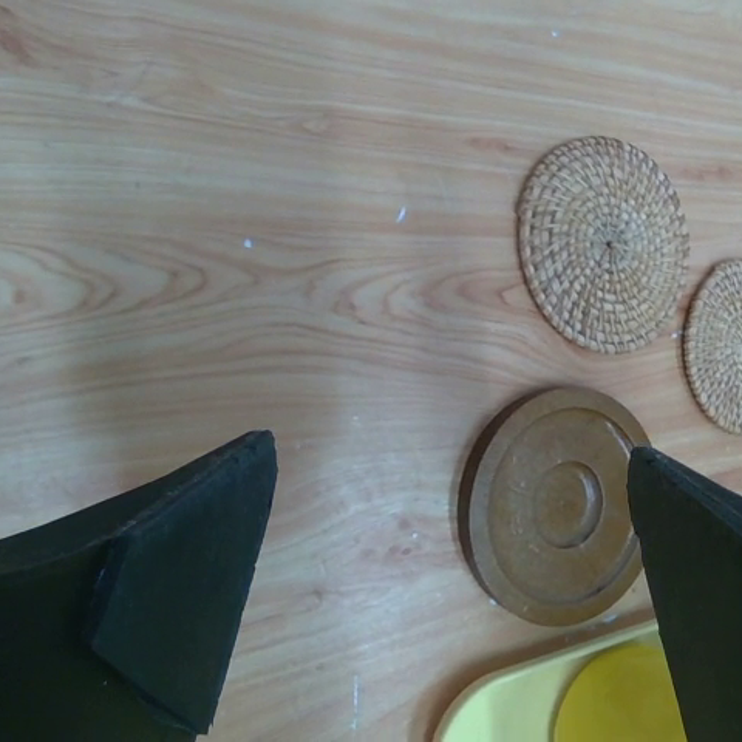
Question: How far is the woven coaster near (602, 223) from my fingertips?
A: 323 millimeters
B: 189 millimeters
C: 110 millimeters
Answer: B

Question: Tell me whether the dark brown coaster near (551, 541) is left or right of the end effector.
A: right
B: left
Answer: A

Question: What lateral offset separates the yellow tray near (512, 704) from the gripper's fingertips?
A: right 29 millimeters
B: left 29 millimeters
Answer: A

